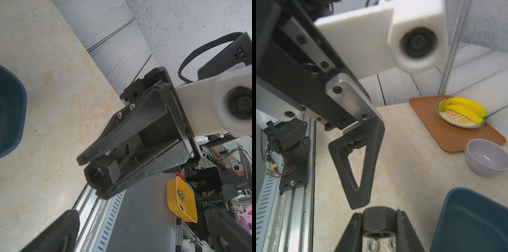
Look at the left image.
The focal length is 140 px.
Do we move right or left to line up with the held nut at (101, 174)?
The answer is left.
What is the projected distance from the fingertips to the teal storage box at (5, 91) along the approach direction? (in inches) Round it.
About 8 in.
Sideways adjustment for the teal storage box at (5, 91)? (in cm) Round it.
Roughly 25 cm to the left.
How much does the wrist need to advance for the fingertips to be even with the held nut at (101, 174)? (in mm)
8 mm ahead.
